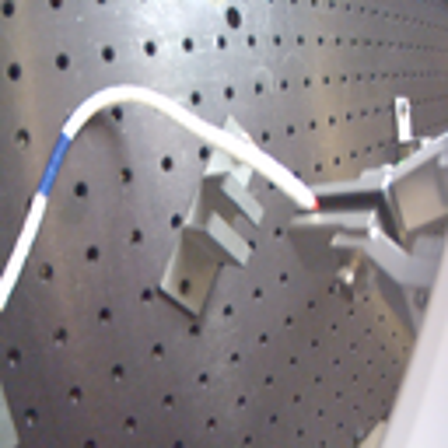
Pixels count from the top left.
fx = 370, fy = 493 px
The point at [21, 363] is 0.0 centimetres above the work surface.
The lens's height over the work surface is 17.9 centimetres.
